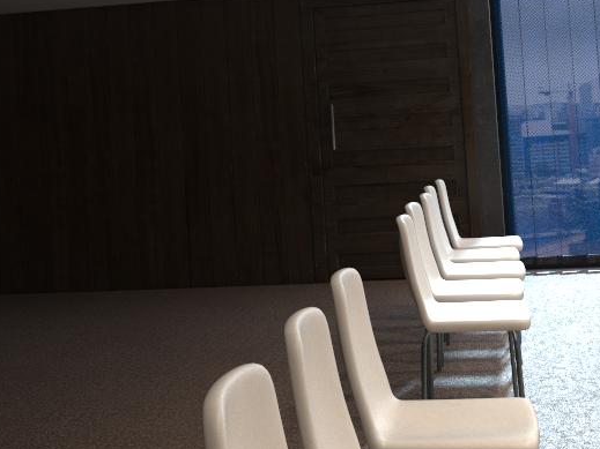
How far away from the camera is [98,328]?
7321mm

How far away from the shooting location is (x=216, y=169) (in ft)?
28.5

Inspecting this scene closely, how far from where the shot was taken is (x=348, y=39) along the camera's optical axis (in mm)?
8358

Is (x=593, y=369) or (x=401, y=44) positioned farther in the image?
(x=401, y=44)

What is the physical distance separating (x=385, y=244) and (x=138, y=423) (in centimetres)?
391

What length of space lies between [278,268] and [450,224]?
2.33 metres

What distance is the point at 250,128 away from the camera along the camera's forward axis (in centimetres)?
858

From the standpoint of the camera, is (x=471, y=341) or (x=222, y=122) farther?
(x=222, y=122)

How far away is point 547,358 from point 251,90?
3.92 m

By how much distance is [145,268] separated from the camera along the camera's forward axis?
29.2ft

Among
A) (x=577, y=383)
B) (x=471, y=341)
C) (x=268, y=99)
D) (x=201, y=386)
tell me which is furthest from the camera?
(x=268, y=99)

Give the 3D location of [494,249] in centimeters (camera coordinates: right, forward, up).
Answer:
(122, 641, -16)

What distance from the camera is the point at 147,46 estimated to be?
8.69 meters

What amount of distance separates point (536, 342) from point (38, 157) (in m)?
4.92

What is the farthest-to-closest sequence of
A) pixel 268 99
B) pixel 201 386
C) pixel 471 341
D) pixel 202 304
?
pixel 268 99, pixel 202 304, pixel 471 341, pixel 201 386

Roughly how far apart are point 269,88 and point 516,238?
105 inches

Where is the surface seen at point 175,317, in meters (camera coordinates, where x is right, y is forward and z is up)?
(-0.89, 7.51, -0.65)

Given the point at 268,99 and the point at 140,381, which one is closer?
the point at 140,381

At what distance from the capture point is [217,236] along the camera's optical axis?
28.7 ft

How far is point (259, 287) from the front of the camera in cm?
859

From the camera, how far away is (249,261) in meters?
8.70

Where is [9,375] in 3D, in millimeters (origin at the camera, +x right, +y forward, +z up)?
(-1645, 6081, -838)

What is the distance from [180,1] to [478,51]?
2.58m
